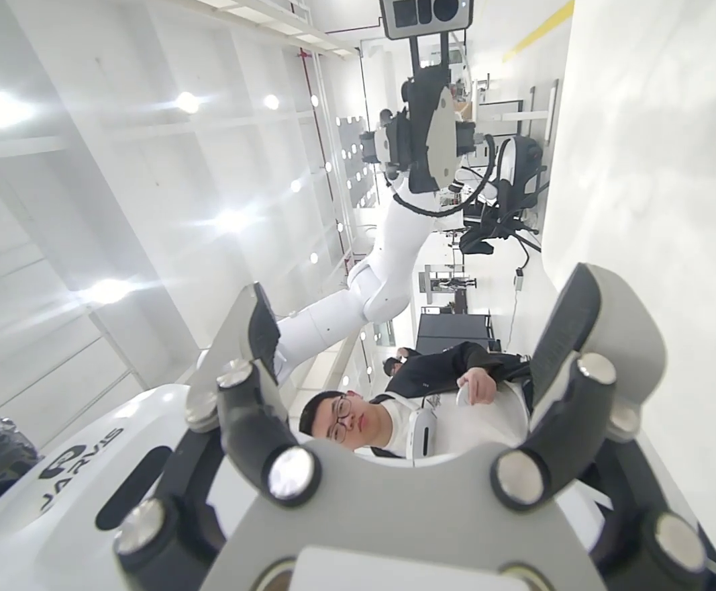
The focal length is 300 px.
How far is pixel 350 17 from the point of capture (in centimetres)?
498.5

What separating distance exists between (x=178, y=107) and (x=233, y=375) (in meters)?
5.197

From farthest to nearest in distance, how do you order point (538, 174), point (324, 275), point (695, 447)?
point (324, 275) → point (538, 174) → point (695, 447)

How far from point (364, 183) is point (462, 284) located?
2.917 metres

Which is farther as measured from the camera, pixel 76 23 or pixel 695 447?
pixel 76 23

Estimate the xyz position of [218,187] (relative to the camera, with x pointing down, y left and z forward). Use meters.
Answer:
(-1.564, 1.917, 4.453)

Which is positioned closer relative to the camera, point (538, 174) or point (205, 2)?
point (538, 174)

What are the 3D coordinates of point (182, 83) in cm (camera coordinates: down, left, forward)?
(-277.4, 223.5, 403.3)

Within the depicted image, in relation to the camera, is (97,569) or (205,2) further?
(205,2)

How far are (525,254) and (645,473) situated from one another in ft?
11.528

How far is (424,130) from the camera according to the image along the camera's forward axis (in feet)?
0.519

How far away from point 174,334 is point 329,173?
12.839ft

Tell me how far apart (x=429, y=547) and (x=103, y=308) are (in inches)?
185.15

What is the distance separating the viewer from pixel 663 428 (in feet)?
0.714

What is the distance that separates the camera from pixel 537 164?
233.0 cm

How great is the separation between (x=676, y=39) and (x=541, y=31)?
10.565 feet

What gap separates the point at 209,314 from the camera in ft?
15.099

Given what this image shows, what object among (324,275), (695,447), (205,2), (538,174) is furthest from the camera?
(324,275)

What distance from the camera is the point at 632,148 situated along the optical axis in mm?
231

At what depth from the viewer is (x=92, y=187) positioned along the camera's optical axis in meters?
3.631

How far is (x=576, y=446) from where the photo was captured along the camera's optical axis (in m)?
0.059

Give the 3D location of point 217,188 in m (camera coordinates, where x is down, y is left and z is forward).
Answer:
(-1.544, 1.935, 4.456)

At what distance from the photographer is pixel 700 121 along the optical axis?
0.159m
